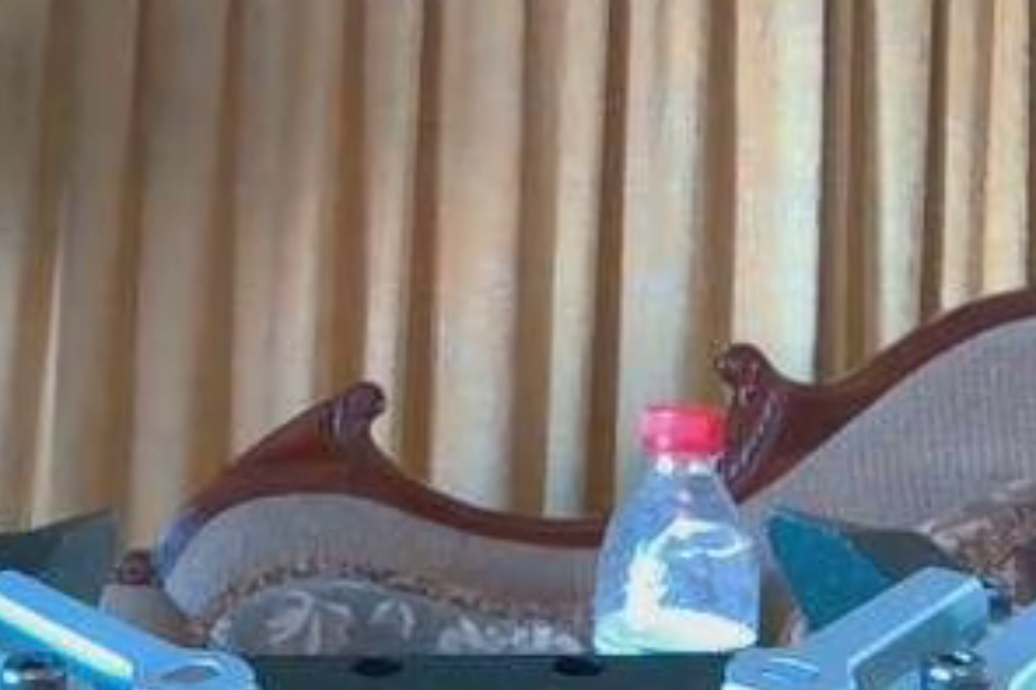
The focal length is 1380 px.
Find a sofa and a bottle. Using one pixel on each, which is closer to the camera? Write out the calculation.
Sofa: at (897, 495), depth ≈ 193.2 cm
Bottle: at (677, 541), depth ≈ 54.3 cm
Depths: 54.3 < 193.2
Closer to the camera: bottle
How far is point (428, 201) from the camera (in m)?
2.595
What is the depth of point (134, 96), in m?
2.606
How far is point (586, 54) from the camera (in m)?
2.575
